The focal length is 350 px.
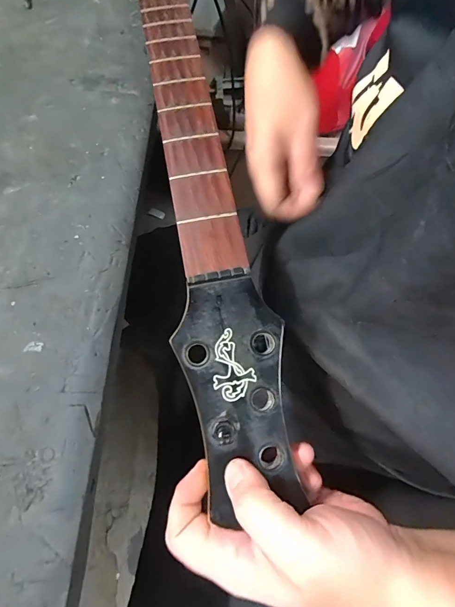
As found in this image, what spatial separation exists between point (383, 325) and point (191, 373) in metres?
0.14

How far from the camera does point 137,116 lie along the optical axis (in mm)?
355

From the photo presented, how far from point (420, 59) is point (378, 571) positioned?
0.29 metres

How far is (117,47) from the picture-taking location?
392 millimetres

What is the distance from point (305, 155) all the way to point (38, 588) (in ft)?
1.18

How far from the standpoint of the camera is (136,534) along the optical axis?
877 mm

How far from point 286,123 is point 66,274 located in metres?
0.23

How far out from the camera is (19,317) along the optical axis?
282mm

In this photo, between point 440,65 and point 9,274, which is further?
point 9,274

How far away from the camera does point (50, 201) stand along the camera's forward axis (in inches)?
12.55

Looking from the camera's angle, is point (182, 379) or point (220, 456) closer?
point (220, 456)

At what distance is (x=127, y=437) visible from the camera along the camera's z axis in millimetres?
893

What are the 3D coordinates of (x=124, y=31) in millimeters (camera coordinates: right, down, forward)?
(-131, -347, 399)

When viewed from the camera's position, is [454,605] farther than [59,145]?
No

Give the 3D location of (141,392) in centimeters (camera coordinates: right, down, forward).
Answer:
(-22.4, 22.1, 91.8)

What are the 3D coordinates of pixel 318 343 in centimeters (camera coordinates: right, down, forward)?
(7.4, 3.0, 29.7)

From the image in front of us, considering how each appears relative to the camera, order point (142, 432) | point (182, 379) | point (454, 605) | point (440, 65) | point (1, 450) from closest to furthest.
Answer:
point (440, 65) → point (454, 605) → point (1, 450) → point (182, 379) → point (142, 432)

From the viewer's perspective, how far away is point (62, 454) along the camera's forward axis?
0.25m

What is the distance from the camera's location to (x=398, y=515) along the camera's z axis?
1.182 feet

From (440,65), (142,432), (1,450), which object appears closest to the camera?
(440,65)

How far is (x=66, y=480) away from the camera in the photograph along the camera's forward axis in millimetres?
249

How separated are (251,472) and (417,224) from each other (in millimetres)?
171

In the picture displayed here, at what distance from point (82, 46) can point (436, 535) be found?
58.6 cm
